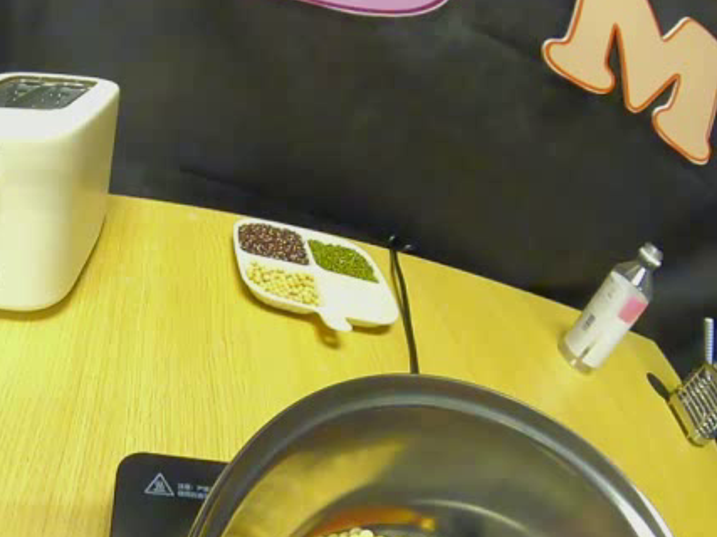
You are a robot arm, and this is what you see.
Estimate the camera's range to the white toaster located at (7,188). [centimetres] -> Roughly 26.6 centimetres.
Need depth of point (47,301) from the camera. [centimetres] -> Roughly 32.5 centimetres.
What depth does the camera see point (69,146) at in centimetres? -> Roughly 28.2 centimetres.
